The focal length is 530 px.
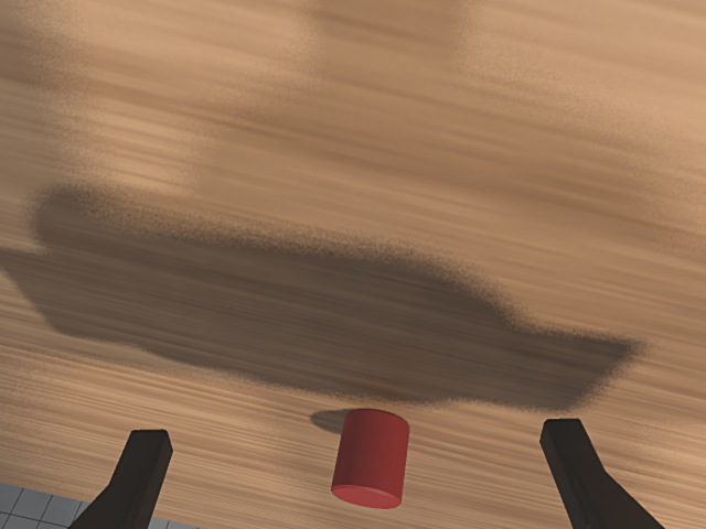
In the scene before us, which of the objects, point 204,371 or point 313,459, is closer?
point 204,371

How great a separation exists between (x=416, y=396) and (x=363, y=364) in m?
0.019

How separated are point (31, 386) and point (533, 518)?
190mm

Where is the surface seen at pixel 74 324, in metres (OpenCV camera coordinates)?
(-0.071, 0.015, 0.137)

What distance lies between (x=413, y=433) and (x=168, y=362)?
0.072 meters

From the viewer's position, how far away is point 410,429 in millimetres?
154

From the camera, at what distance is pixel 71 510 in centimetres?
59.2

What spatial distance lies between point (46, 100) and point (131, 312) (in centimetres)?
6.1

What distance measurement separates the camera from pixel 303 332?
11.8 centimetres

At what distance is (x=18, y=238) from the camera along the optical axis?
108mm

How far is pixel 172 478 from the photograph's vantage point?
0.264 meters

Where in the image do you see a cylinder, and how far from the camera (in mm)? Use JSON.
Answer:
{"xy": [371, 459], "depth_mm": 138}

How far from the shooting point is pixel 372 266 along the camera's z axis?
94 mm

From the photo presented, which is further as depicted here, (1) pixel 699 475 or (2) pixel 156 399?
(2) pixel 156 399

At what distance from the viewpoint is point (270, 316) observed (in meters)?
0.115

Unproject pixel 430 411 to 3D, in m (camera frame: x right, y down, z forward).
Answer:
(0.021, 0.039, 0.141)

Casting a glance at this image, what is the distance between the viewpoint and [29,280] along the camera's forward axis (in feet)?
0.400
